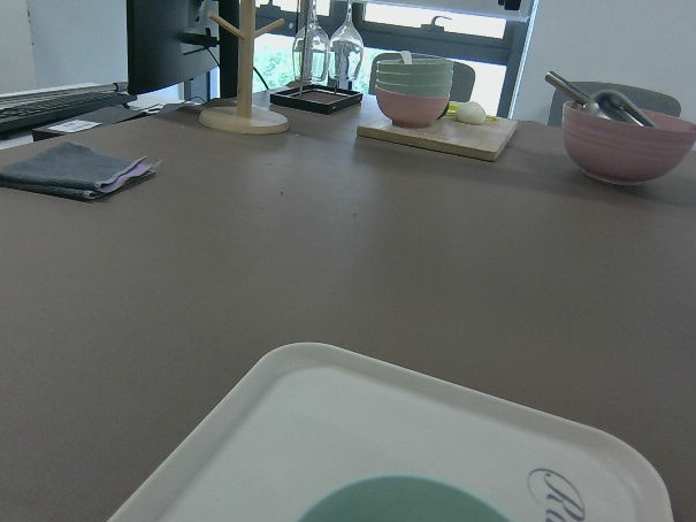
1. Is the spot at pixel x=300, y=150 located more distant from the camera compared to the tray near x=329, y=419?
yes
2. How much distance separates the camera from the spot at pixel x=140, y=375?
about 306mm
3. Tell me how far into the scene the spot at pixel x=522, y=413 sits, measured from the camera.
about 293mm
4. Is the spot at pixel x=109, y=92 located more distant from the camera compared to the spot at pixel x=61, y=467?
yes
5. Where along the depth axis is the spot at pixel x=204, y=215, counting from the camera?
about 524mm
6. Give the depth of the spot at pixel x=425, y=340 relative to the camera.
about 367mm
